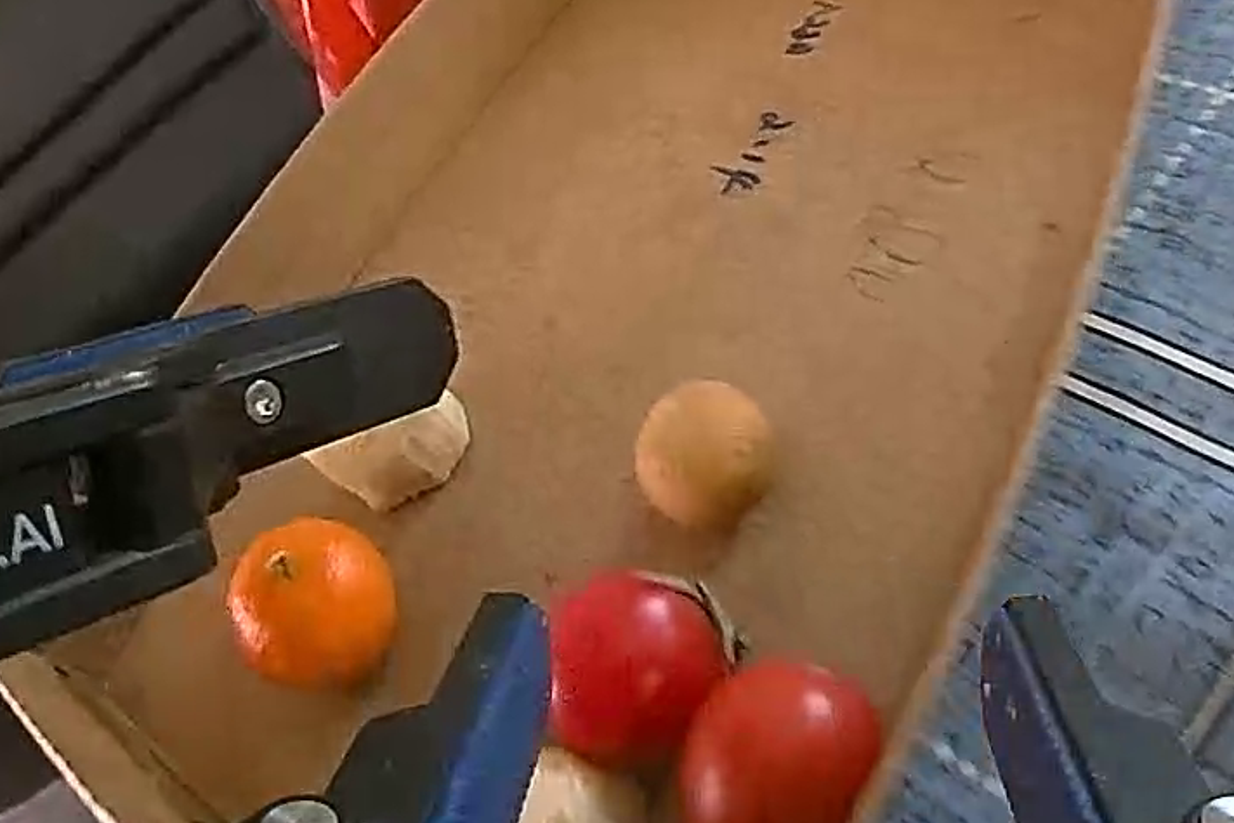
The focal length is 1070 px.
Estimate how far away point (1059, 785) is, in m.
0.086
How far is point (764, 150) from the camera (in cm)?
25.7
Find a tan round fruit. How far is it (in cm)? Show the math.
Pixel: (707, 454)
Endpoints: (704, 381), (704, 530)
Size in pixels = 530 - 381 = 149 px
Physical size ≈ 2.7 cm
Distance = focal length · physical size / size in pixels = 1070 · 2.7 / 149 = 19.4 cm
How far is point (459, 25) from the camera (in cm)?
30.2
